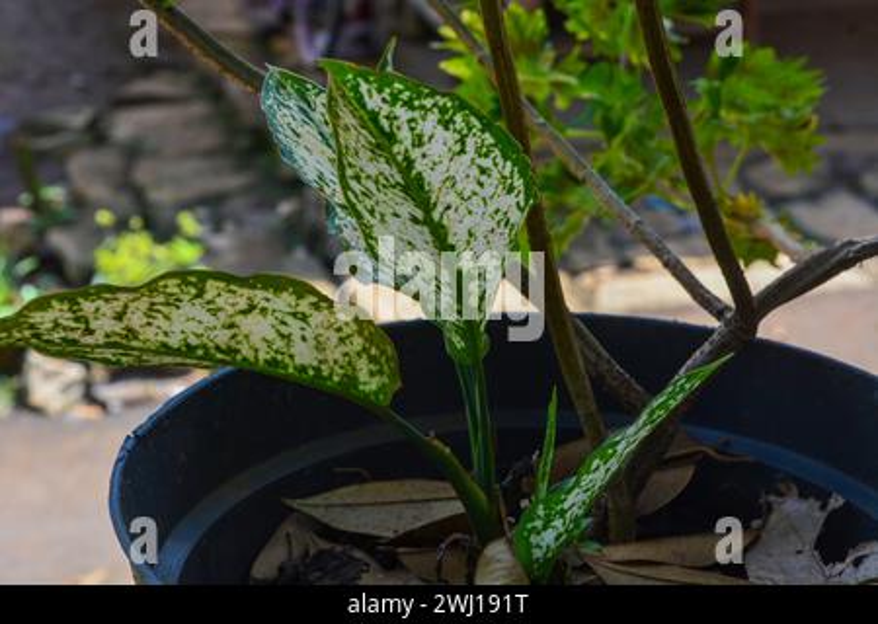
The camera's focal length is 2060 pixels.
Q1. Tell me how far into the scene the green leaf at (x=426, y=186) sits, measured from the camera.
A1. 71.5 cm

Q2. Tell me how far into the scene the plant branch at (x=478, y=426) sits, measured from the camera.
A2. 80.7 cm

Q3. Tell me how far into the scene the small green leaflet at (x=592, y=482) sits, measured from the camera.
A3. 73.5 cm

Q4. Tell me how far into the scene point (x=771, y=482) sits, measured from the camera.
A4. 86.6 cm

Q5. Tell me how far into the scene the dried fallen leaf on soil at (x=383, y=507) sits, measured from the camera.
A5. 86.8 cm

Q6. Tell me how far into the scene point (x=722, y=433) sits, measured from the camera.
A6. 89.3 cm

